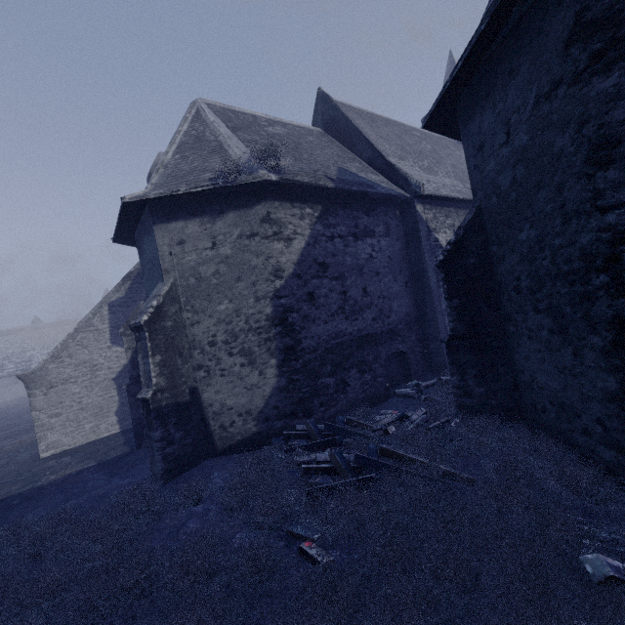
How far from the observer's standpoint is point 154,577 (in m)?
4.41

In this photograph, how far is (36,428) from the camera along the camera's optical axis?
38.8ft

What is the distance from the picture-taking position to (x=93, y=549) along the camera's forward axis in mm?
5266

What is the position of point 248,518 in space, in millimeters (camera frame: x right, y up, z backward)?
(-1144, -3677, -5590)

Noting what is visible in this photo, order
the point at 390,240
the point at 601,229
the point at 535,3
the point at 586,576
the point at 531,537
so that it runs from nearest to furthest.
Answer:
1. the point at 586,576
2. the point at 531,537
3. the point at 601,229
4. the point at 535,3
5. the point at 390,240

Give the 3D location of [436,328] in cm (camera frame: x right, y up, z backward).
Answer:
(466, -61, -1179)

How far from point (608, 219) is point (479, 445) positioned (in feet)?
15.0

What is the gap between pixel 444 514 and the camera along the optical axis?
450 centimetres

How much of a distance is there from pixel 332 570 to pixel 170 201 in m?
8.96

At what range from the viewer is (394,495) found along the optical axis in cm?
506

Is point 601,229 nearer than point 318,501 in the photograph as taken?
Yes

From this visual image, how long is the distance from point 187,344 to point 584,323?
8552 millimetres

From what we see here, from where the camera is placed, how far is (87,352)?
1307cm

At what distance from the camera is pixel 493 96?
555cm

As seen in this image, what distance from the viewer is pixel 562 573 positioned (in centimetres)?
321

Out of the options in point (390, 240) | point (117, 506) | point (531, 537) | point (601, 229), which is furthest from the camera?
point (390, 240)

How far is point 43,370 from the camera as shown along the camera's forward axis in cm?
1210

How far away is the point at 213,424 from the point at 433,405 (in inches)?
237

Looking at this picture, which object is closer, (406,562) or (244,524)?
(406,562)

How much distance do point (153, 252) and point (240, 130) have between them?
16.2ft

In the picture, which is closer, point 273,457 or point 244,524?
point 244,524

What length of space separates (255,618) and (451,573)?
2398mm

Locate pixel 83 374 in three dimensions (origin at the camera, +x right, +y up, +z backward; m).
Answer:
(-9.46, -2.56, -12.91)
